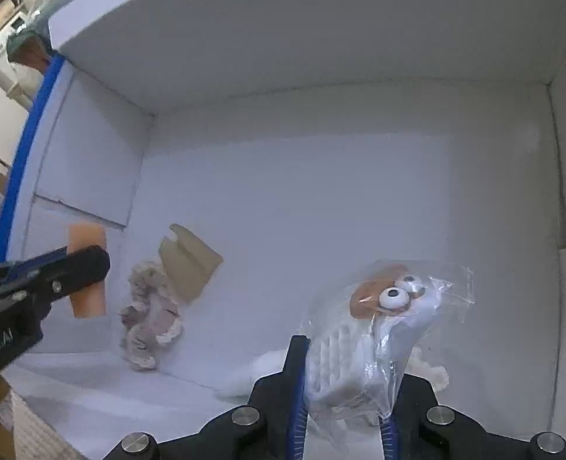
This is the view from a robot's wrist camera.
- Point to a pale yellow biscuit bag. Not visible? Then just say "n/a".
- n/a
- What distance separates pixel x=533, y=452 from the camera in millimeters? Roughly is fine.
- about 51 mm
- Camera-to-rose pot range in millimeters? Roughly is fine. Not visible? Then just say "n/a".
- n/a
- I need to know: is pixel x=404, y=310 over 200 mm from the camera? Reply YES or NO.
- NO
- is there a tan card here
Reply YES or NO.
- YES
